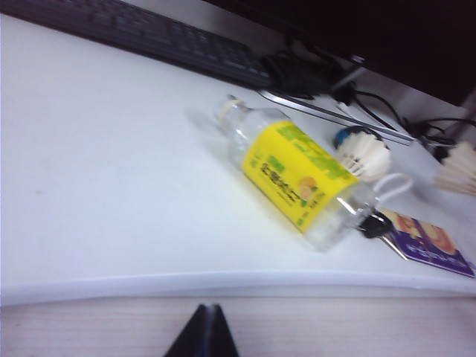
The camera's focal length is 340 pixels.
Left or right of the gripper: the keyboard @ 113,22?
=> I'd say left.
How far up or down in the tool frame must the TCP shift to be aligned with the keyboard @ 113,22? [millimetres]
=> Shift 48 millimetres up.
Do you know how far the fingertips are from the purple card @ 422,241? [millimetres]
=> Approximately 332 millimetres.
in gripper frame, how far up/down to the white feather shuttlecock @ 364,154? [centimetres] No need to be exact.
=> You'd move 7 centimetres down.
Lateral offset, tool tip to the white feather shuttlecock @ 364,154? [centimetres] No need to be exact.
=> 13 centimetres right, roughly.
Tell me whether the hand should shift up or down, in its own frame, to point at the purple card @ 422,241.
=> The gripper should go down.
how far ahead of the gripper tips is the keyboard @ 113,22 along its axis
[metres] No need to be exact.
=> Approx. 0.37 metres.
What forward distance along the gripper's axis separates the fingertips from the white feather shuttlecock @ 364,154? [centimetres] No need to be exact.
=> Close to 26 centimetres.
